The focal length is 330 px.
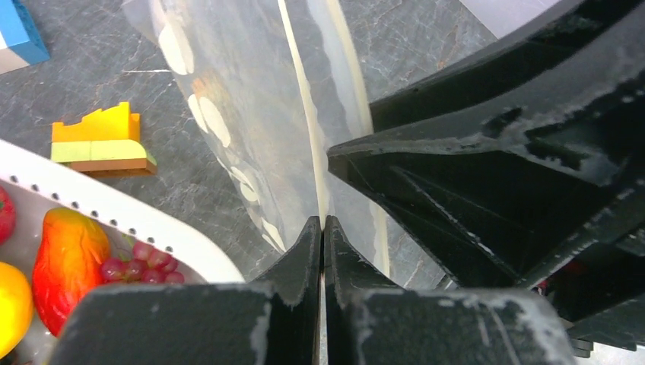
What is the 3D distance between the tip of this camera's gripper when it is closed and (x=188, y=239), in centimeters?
9.2

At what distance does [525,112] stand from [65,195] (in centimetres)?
22.3

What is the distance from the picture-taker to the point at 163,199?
333mm

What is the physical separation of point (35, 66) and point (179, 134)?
0.159 meters

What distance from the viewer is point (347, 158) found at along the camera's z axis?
0.121m

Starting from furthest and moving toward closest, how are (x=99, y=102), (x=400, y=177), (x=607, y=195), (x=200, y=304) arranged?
(x=99, y=102) → (x=400, y=177) → (x=607, y=195) → (x=200, y=304)

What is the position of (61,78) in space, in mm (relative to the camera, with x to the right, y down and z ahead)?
(-275, -109, 337)

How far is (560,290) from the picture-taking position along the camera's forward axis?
0.314 ft

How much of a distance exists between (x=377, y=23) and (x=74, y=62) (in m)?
0.350

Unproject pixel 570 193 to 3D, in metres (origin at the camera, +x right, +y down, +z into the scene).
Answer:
(0.055, 0.002, 0.074)

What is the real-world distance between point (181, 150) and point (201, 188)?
0.046m

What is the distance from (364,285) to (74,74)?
404 millimetres

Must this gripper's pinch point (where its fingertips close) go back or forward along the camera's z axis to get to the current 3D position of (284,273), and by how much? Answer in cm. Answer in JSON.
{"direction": "back", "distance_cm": 6.4}

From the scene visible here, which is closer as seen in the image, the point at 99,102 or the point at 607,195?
the point at 607,195

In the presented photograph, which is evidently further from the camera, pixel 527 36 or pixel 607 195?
pixel 527 36

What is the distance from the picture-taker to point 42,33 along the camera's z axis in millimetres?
342

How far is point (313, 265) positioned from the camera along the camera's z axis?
0.093 metres

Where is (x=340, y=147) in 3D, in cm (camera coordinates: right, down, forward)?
(0.5, -1.3, 12.4)

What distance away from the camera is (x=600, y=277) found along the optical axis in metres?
0.087

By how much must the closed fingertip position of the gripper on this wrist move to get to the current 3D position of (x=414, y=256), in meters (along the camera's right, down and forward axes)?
(0.099, 0.064, 0.222)

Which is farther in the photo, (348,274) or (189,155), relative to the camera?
(189,155)

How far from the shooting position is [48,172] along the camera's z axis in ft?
0.606

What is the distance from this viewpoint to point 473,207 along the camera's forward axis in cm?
10.0

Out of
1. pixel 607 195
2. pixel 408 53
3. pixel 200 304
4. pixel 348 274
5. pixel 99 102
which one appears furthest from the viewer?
pixel 408 53

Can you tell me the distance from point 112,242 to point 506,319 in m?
0.351

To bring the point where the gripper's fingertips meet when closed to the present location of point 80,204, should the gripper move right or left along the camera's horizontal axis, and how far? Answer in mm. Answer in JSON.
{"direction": "left", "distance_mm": 139}

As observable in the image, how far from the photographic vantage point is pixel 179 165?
343 mm
